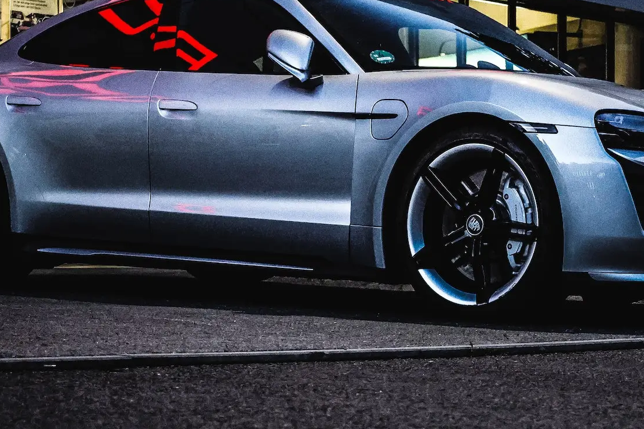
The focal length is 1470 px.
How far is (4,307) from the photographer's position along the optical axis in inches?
234

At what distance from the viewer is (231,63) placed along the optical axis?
6.35 m

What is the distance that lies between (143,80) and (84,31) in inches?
24.5

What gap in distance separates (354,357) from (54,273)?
4.57m

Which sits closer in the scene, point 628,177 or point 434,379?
point 434,379

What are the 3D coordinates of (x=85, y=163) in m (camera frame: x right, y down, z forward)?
(-1.05, -0.23, 6.57)

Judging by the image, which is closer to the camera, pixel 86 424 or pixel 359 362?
pixel 86 424

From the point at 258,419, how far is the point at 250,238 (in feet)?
8.98

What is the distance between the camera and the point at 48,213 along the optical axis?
6.68 meters

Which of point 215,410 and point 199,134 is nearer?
point 215,410

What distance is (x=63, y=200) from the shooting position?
6627mm

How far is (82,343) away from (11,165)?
2264 millimetres

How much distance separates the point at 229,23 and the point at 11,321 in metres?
1.81

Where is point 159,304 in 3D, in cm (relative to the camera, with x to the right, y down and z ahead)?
(-69, 38, 627)

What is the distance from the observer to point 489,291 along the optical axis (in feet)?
18.2

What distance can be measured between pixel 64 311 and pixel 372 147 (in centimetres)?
137

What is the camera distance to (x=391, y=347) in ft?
15.2

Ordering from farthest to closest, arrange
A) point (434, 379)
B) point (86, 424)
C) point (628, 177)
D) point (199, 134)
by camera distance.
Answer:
point (199, 134)
point (628, 177)
point (434, 379)
point (86, 424)

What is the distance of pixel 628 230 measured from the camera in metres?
5.22

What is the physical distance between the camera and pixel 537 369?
4.22 m

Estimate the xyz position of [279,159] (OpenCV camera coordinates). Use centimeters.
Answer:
(-17, -22, 600)

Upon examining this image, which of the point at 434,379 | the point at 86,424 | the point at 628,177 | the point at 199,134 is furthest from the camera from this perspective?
the point at 199,134

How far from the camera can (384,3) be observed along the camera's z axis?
645 cm
